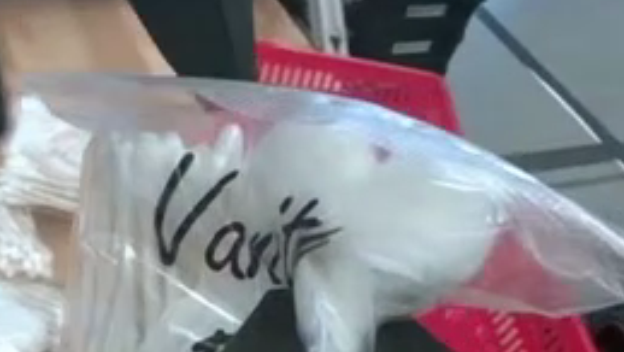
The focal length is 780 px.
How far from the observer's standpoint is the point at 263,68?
0.51 m

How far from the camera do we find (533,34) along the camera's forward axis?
8.537 feet

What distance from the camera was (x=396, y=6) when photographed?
2.453 feet

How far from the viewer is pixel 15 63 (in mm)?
512

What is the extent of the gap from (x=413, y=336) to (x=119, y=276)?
5.3 cm

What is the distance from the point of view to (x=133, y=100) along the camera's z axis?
0.12m

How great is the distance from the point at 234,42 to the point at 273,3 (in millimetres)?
540

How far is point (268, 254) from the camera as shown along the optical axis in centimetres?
11.1

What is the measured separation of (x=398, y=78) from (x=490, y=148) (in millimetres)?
1588

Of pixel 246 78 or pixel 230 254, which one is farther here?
pixel 246 78

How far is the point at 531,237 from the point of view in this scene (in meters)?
0.11

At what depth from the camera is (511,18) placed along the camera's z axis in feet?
8.71

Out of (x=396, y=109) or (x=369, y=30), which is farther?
(x=369, y=30)

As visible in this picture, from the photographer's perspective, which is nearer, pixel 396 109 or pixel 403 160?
pixel 403 160

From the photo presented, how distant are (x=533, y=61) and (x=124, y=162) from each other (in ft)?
8.10

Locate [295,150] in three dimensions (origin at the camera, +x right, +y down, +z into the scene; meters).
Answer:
(-0.003, -0.004, 0.111)

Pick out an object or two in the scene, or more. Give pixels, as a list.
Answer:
- clear bag (302, 237)

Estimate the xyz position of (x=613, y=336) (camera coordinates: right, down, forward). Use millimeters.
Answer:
(153, 82, 407)
